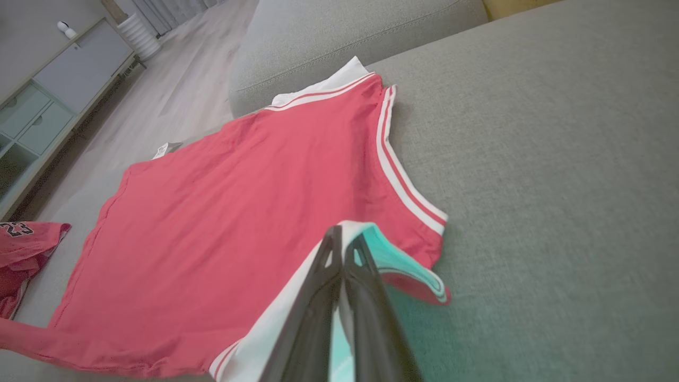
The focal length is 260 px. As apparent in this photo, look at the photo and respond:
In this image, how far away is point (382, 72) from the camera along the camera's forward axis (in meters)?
0.32

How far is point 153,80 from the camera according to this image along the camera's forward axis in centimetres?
216.9

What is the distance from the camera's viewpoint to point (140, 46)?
2.62 meters

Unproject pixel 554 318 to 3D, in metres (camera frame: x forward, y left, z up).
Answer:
(0.138, -0.117, -0.058)

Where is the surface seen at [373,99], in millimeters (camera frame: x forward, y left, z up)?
(273, -35, 118)

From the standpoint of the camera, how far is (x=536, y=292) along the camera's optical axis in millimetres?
146

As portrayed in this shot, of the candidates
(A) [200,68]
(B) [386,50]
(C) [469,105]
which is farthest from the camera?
(A) [200,68]

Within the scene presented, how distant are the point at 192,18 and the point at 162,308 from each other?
4.11 meters

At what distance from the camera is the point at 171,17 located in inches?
123.16

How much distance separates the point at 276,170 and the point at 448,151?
6.47 inches

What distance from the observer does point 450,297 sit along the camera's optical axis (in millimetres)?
159

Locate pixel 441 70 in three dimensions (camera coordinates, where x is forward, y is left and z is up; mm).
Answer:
(279, -109, 152)

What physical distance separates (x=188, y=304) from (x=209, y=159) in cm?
18.2

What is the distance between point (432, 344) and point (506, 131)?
6.70 inches

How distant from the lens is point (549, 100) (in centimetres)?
20.8

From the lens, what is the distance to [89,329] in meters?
0.25

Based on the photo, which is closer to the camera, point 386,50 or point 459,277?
point 459,277

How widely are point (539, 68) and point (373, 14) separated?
1.197 ft

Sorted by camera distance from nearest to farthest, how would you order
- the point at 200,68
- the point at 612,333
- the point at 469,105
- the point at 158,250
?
the point at 612,333, the point at 469,105, the point at 158,250, the point at 200,68

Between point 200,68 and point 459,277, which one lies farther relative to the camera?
point 200,68

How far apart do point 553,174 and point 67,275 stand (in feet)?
1.76

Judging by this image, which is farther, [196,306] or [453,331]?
[196,306]

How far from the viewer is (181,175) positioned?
0.33 metres
